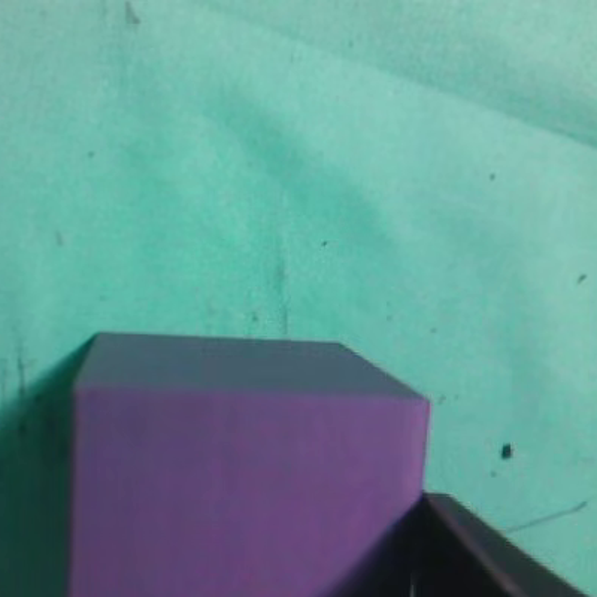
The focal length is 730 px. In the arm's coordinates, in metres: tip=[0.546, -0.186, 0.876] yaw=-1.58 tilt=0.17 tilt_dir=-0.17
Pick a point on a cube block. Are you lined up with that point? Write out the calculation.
Cube block: pixel (244, 523)
Going straight down, the gripper lands at: (191, 484)
Gap right in the image ≈ 0.008 m
Gap up in the image ≈ -0.004 m
Image right, in the arm's axes = (cos(yaw), sin(yaw)) = (cos(-1.58), sin(-1.58)) = (-0.009, -1.000)
Image up, in the arm's axes = (-sin(yaw), cos(yaw)) = (1.000, -0.009)
Move = gap right * image right + gap up * image up = 0.008 * (-0.009, -1.000) + (-0.004) * (1.000, -0.009) = (-0.004, -0.008) m
Target = tip + move = (0.546, -0.186) + (-0.004, -0.008) = (0.542, -0.194) m
Length of the move = sqrt((-0.004)^2 + (-0.008)^2) = 0.009 m
Lined up (within 0.02 m)? 0.009 < 0.02, so yes
